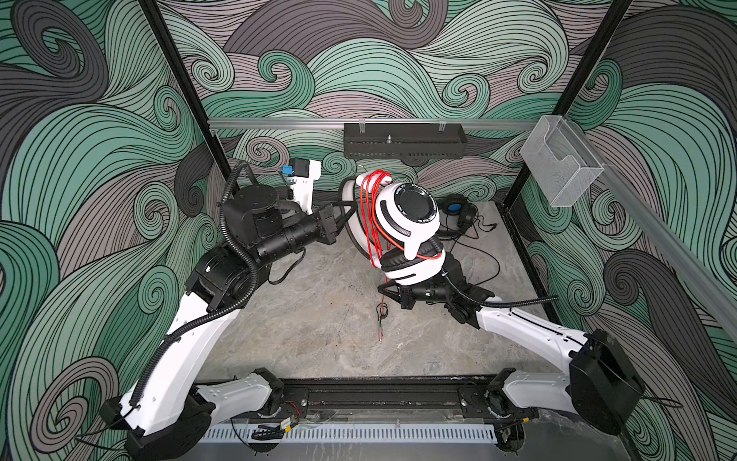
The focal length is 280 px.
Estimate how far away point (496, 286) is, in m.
0.99
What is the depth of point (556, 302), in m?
0.98
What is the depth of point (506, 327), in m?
0.54
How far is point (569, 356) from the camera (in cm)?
43.6
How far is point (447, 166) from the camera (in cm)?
115.3
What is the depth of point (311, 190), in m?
0.46
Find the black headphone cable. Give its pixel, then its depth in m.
(494, 225), 1.173 m
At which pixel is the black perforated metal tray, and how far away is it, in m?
(432, 141), 0.992 m
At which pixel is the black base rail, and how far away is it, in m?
(471, 396), 0.748 m
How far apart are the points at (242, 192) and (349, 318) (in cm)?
63.8
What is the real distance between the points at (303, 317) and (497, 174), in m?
0.96
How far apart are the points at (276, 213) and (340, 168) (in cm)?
80.5
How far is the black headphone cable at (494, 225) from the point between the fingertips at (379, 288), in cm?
67.7
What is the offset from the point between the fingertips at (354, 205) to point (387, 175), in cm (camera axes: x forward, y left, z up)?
-9.8, -5.3, 3.9
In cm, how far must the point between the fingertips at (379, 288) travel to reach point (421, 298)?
12.4
